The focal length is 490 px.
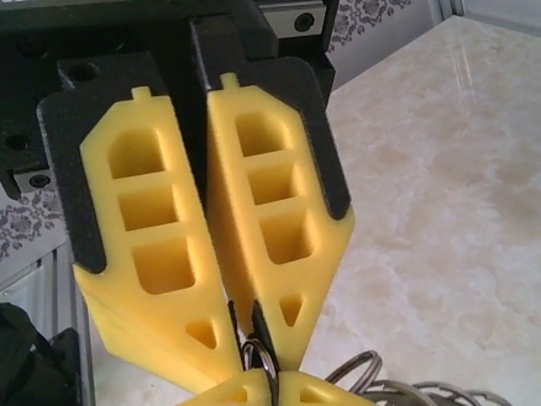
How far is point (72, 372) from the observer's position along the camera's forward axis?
0.547 m

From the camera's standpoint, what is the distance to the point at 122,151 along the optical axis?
100 millimetres

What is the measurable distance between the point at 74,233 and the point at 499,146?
0.535 metres

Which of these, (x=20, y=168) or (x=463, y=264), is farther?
(x=463, y=264)

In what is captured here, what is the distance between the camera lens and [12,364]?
46.0 cm

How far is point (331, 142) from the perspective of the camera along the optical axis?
109 millimetres

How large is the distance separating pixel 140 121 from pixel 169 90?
2.7cm

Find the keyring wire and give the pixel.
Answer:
(263,359)

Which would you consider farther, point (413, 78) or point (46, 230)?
point (46, 230)

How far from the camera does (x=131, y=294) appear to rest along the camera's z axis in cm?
8.9

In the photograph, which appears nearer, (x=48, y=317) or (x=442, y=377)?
(x=442, y=377)

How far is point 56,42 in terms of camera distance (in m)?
0.109

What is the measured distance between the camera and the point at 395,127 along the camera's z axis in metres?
0.639

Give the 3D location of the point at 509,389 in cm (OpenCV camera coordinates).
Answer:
(17.6, 13.7, 35.0)

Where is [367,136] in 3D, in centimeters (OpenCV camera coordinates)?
(13.0, -8.9, 65.3)

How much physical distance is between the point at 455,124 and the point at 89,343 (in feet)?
1.713

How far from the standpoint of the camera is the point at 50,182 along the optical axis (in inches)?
5.95

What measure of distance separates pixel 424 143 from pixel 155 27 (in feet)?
1.724
